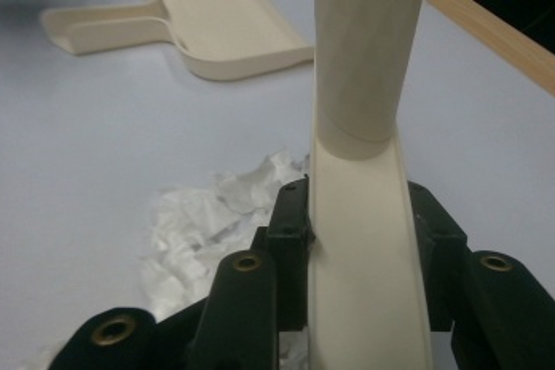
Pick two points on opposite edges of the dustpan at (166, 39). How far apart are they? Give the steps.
Real span: about 19.2 cm
Edges: (51, 39), (302, 39)
Span in the image = 302 - 51 = 251 px
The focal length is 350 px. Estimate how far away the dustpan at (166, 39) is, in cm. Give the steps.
Depth = focal length * real span / span in the image = 350 * 19.2 / 251 = 26.8 cm
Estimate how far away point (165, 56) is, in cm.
27.0
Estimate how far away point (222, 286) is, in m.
0.07
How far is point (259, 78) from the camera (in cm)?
26.1
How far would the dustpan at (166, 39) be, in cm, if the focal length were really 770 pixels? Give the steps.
Depth = focal length * real span / span in the image = 770 * 19.2 / 251 = 58.9 cm
